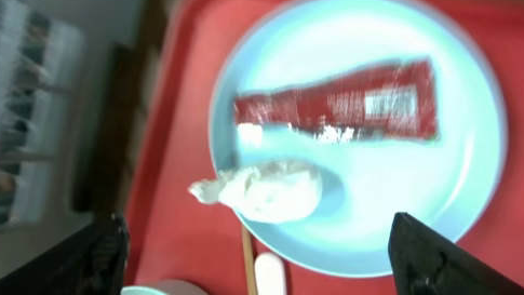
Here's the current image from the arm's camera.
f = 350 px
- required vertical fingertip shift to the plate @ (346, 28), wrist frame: up 15 mm
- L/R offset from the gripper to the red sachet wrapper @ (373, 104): right 74 mm
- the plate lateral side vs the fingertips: right
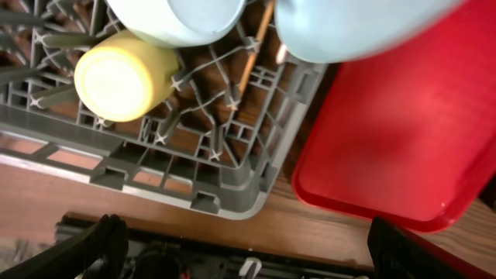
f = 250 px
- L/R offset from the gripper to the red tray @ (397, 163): right 220 mm
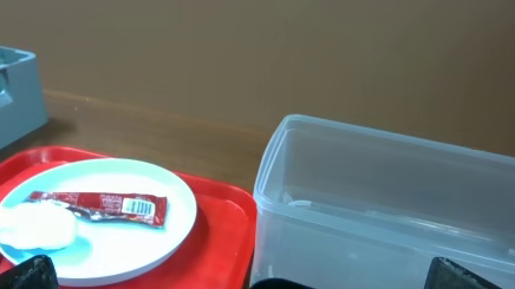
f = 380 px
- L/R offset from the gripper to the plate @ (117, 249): left 112 mm
